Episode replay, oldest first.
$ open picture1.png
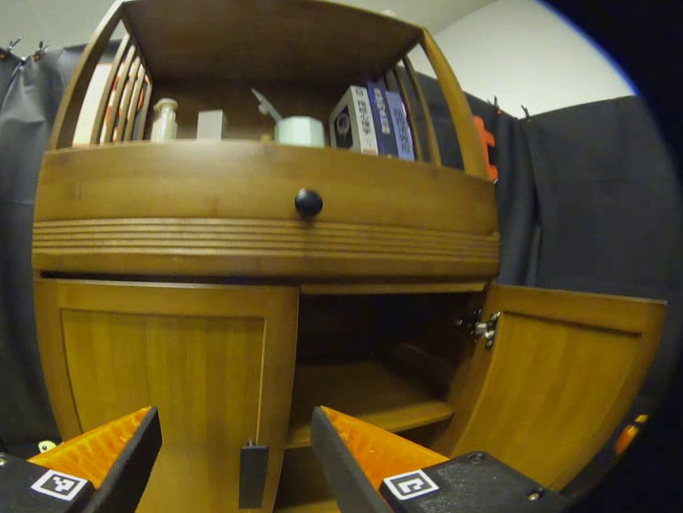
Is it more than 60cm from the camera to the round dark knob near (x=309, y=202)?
no
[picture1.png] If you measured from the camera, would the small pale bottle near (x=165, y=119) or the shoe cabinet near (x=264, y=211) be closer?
shoe cabinet
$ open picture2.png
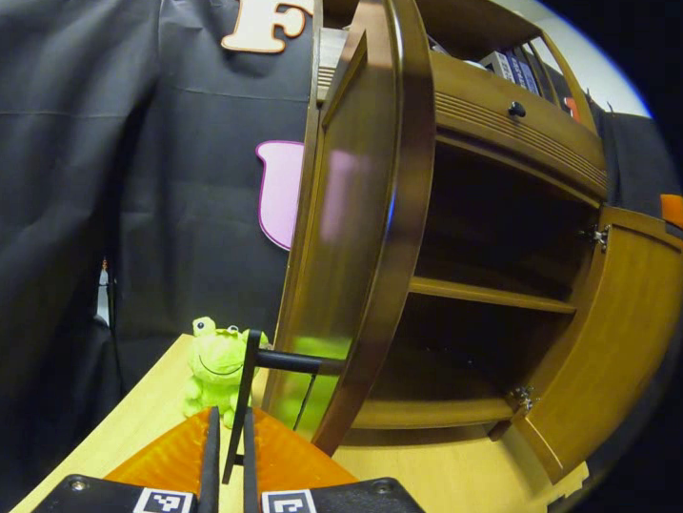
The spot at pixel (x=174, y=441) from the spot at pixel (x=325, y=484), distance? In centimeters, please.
5.5
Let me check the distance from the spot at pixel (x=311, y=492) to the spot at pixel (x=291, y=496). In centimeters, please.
0.5
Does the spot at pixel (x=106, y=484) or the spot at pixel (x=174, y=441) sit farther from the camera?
spot at pixel (x=174, y=441)
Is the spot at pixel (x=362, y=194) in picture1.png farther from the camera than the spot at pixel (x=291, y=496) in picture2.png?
yes
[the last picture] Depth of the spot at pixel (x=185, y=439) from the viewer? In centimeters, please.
7.9
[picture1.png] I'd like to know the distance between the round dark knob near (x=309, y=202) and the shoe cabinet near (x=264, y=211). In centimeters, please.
3.9
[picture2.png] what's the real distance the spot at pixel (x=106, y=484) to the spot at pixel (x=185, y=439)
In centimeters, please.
4.2
